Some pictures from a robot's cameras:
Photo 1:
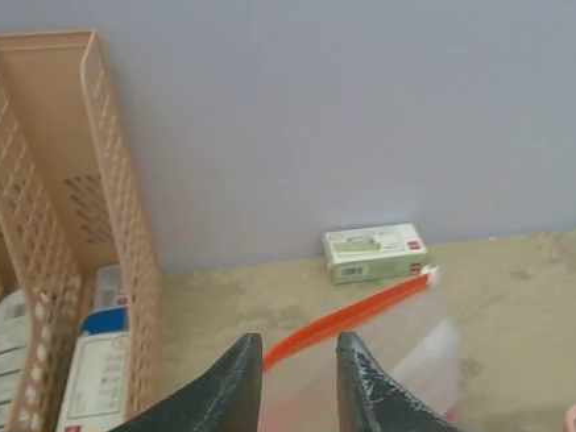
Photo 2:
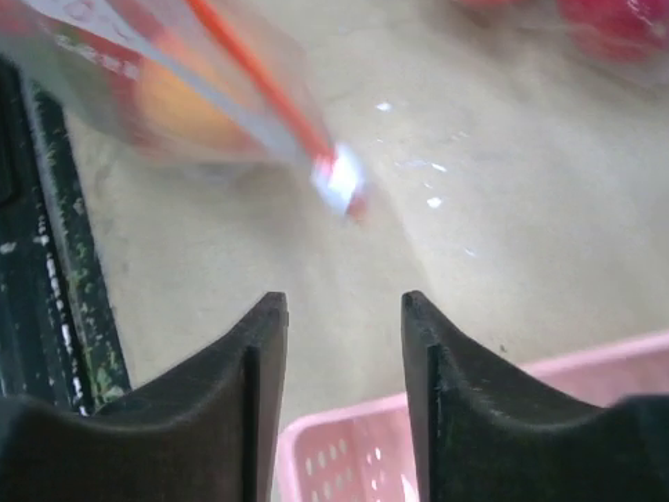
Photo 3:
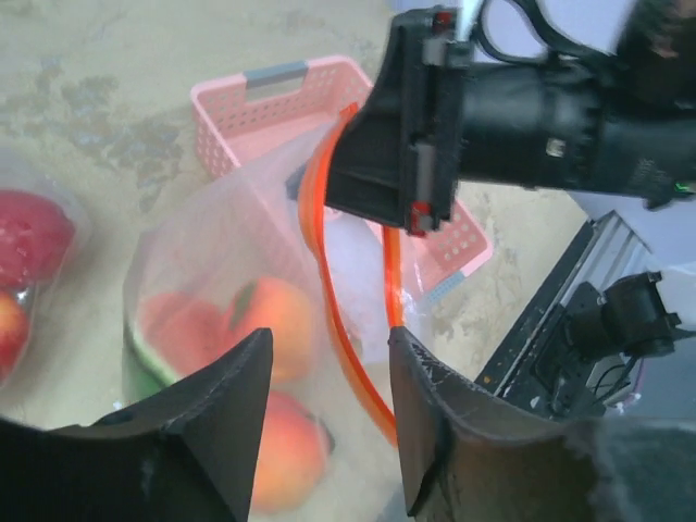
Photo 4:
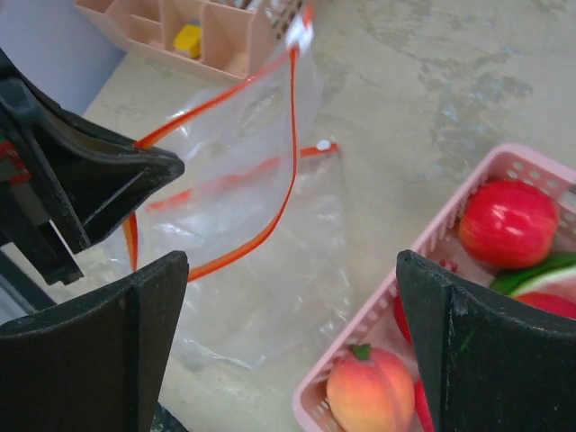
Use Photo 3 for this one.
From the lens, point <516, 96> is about 180 millimetres away.
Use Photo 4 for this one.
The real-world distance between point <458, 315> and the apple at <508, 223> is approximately 232 millimetres.
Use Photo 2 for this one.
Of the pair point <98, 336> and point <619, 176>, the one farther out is point <98, 336>.
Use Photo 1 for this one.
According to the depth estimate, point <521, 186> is 602 millimetres from the camera.
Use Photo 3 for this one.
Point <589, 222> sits 705 millimetres from the camera.
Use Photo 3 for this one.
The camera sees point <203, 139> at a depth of 415 millimetres.
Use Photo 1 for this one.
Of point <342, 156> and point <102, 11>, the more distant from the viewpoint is point <342, 156>.
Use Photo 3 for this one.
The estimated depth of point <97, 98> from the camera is 441 millimetres.
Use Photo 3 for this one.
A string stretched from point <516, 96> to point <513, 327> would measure 415 millimetres.
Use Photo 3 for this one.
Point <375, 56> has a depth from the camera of 661 millimetres.
